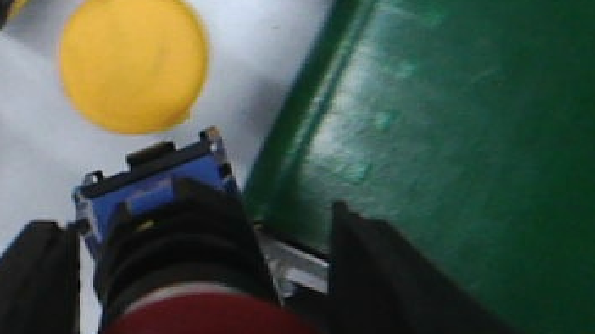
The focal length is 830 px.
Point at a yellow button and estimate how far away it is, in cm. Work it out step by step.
Pixel: (134, 48)
Edges: (60, 58), (205, 58)
Size in the image = 205 - 60 = 145 px
Actual size ~ 3.7 cm
Distance = focal length * actual size / size in the image = 830 * 3.7 / 145 = 21.2 cm
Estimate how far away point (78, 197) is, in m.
0.160
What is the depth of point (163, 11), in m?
0.207
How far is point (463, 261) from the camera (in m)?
0.222
